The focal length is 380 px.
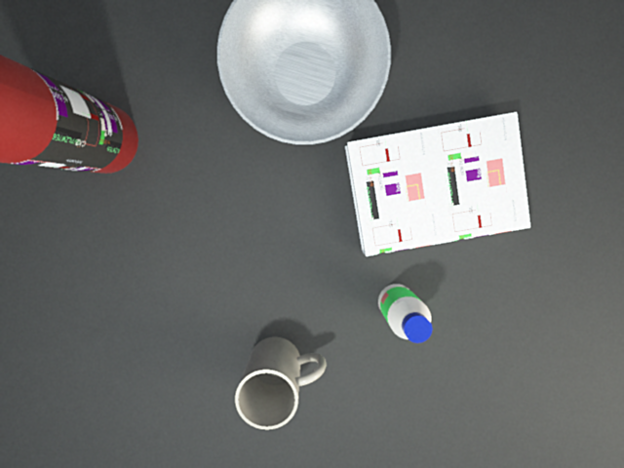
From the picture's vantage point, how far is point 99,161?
0.425 meters

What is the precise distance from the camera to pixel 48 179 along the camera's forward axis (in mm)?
489

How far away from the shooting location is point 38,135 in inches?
12.40

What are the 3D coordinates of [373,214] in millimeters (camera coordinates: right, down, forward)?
(76, -23, 461)

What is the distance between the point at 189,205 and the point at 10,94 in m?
0.233

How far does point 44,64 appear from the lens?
1.556ft

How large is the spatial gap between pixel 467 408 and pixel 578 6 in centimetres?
54.1

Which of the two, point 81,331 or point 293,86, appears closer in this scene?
point 293,86

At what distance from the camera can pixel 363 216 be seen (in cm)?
46.1

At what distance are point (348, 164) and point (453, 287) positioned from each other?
0.217 m

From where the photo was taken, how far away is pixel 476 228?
1.518ft

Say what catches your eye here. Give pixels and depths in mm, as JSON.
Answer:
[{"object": "bowl", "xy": [303, 65], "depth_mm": 471}, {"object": "book", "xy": [439, 184], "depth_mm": 457}, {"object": "mug", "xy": [270, 390], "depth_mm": 499}, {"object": "bottle", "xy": [406, 313], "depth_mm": 415}]

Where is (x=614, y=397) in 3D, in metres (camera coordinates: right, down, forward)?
(0.420, 0.227, 0.520)

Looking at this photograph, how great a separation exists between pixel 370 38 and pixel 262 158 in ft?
0.630

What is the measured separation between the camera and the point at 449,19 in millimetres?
469

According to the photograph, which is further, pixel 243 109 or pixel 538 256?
pixel 538 256

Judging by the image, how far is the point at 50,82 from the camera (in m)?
0.335

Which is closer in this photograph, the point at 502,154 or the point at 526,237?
the point at 502,154
